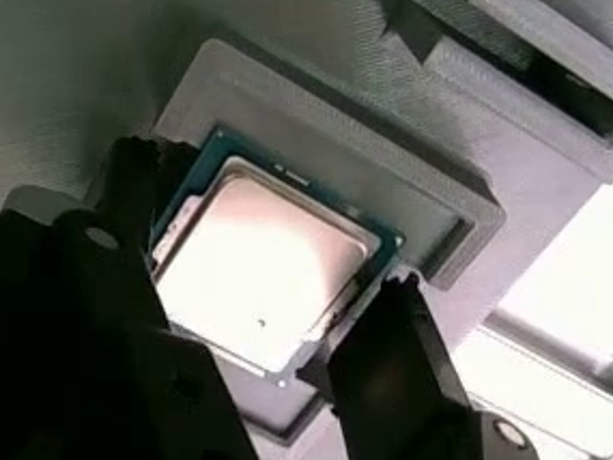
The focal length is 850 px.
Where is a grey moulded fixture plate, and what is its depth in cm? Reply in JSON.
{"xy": [379, 166], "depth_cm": 13.7}
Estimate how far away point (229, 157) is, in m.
0.136
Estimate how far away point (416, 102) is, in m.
0.142
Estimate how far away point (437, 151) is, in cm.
14.7
